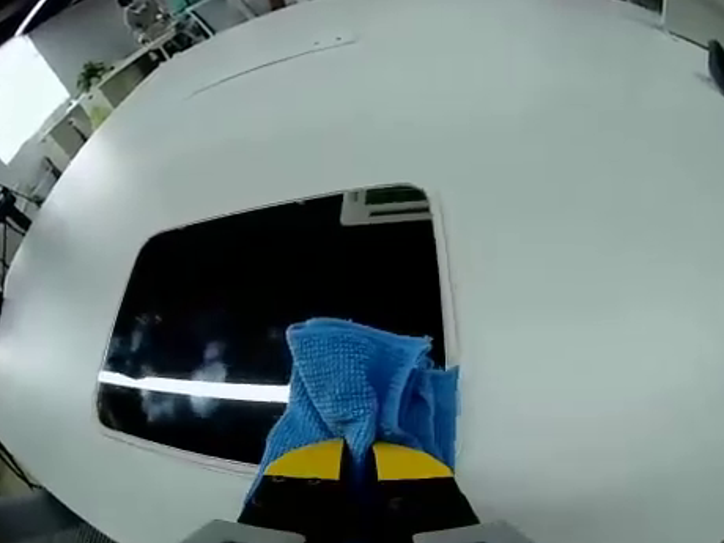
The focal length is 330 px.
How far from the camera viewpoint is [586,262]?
15.2 cm

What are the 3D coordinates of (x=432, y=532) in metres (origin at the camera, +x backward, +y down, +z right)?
(-0.059, 0.061, 0.018)

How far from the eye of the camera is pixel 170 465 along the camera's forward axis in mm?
138

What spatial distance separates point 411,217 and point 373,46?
0.346 meters

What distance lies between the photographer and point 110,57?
2852mm

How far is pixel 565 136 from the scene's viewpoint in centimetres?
20.9

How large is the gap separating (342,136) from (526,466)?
0.844 feet

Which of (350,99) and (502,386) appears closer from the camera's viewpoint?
(502,386)

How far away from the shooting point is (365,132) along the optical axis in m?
0.253

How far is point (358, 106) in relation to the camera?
0.927 feet

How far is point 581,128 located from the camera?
0.212 metres

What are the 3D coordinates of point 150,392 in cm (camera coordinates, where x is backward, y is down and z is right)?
(-16.0, 7.2, -12.7)

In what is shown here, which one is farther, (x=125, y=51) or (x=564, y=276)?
(x=125, y=51)

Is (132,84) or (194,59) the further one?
(132,84)

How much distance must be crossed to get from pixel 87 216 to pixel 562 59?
652 mm

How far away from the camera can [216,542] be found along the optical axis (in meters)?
0.050

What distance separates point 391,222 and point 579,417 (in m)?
0.142

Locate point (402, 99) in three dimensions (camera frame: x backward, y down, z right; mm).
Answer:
(-274, -158, 39)

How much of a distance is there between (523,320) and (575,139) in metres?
0.168

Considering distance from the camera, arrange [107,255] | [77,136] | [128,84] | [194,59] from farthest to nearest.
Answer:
[77,136], [128,84], [194,59], [107,255]

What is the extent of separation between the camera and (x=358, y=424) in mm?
103

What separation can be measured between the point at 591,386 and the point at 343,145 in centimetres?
23.2

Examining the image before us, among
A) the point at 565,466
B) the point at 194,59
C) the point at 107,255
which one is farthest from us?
the point at 194,59
